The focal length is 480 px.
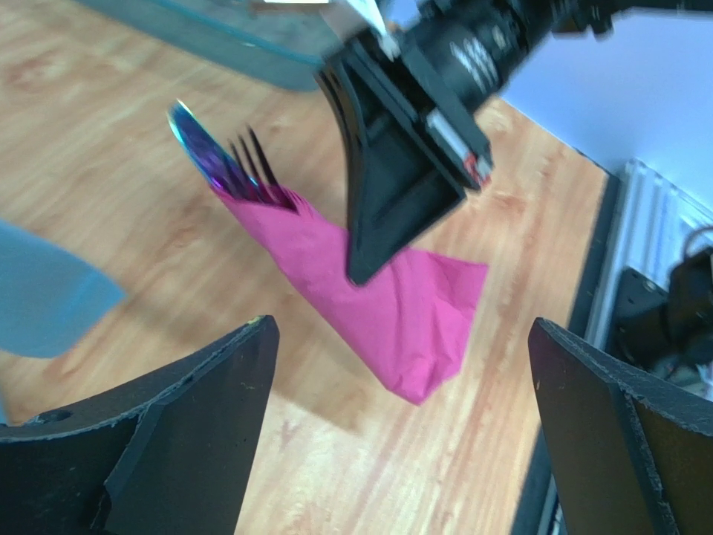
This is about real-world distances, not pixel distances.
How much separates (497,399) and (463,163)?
271 millimetres

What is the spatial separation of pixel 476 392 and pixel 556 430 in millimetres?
329

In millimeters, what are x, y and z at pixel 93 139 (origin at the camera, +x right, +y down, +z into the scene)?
(-224, -110, 435)

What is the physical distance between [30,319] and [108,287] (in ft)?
0.12

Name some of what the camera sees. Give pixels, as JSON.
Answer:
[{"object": "napkin", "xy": [420, 318]}, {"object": "utensils", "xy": [215, 165]}]

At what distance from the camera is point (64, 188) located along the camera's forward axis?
1.342 feet

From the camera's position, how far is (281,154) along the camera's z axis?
0.49 meters

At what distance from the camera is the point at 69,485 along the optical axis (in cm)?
6.3

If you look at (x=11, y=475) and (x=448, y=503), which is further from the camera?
(x=448, y=503)

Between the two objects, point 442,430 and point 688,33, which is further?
point 688,33

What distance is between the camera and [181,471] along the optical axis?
0.09 m

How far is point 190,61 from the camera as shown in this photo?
1.654ft

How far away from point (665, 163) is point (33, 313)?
0.75m

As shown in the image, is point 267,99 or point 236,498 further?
point 267,99

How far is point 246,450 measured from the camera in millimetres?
129

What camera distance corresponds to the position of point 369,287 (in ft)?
1.01

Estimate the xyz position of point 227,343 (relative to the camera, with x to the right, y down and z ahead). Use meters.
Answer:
(-0.032, 0.019, 0.123)

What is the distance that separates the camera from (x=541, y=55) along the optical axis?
631 mm
